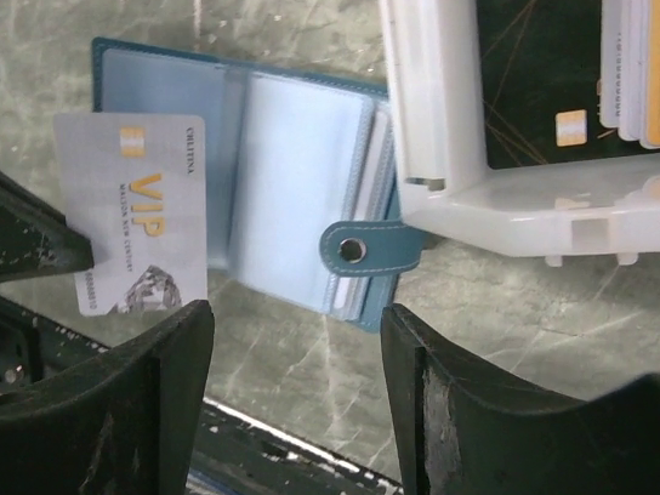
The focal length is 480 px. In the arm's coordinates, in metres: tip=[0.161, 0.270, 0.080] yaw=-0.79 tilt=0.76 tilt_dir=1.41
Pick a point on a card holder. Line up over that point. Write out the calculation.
Card holder: at (290, 152)
Spot straight below the gripper: (350, 278)
Error right in the image ≈ -0.038 m
Error up in the image ≈ 0.043 m
Image right, in the arm's axes = (cos(yaw), sin(yaw)) = (cos(-0.79), sin(-0.79)) = (0.704, -0.710)
Image up, in the arm's axes = (-sin(yaw), cos(yaw)) = (0.710, 0.704)
Move = error right × image right + error up × image up = -0.038 × (0.704, -0.710) + 0.043 × (0.710, 0.704) = (0.004, 0.057) m
Target = tip + move = (0.161, 0.270) + (0.004, 0.057) = (0.165, 0.327) m
Distance to move = √(0.004² + 0.057²) = 0.057 m
Lined up before the move (within 0.02 m)? 0.057 ≥ 0.02, so no
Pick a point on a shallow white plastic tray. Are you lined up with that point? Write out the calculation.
Shallow white plastic tray: at (622, 206)
Spot straight below the gripper: (350, 278)
Error right in the image ≈ 0.079 m
Error up in the image ≈ 0.041 m
Image right, in the arm's axes = (cos(yaw), sin(yaw)) = (cos(-0.79), sin(-0.79)) = (0.704, -0.710)
Image up, in the arm's axes = (-sin(yaw), cos(yaw)) = (0.710, 0.704)
Move = error right × image right + error up × image up = 0.079 × (0.704, -0.710) + 0.041 × (0.710, 0.704) = (0.085, -0.027) m
Target = tip + move = (0.161, 0.270) + (0.085, -0.027) = (0.246, 0.243) m
Distance to move = √(0.085² + (-0.027)²) = 0.089 m
Lined up (within 0.02 m)? 0.089 ≥ 0.02, so no
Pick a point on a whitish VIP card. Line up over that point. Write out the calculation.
Whitish VIP card: at (131, 168)
Spot straight below the gripper: (350, 278)
Error right in the image ≈ -0.082 m
Error up in the image ≈ 0.038 m
Image right, in the arm's axes = (cos(yaw), sin(yaw)) = (cos(-0.79), sin(-0.79)) = (0.704, -0.710)
Image up, in the arm's axes = (-sin(yaw), cos(yaw)) = (0.710, 0.704)
Move = error right × image right + error up × image up = -0.082 × (0.704, -0.710) + 0.038 × (0.710, 0.704) = (-0.031, 0.085) m
Target = tip + move = (0.161, 0.270) + (-0.031, 0.085) = (0.130, 0.355) m
Distance to move = √((-0.031)² + 0.085²) = 0.090 m
Lined up before the move (within 0.02 m)? 0.090 ≥ 0.02, so no
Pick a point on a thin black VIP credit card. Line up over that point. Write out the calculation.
Thin black VIP credit card: at (539, 12)
Spot straight below the gripper: (350, 278)
Error right in the image ≈ 0.050 m
Error up in the image ≈ 0.091 m
Image right, in the arm's axes = (cos(yaw), sin(yaw)) = (cos(-0.79), sin(-0.79)) = (0.704, -0.710)
Image up, in the arm's axes = (-sin(yaw), cos(yaw)) = (0.710, 0.704)
Move = error right × image right + error up × image up = 0.050 × (0.704, -0.710) + 0.091 × (0.710, 0.704) = (0.100, 0.029) m
Target = tip + move = (0.161, 0.270) + (0.100, 0.029) = (0.261, 0.299) m
Distance to move = √(0.100² + 0.029²) = 0.104 m
Lined up before the move (within 0.02 m)? 0.104 ≥ 0.02, so no
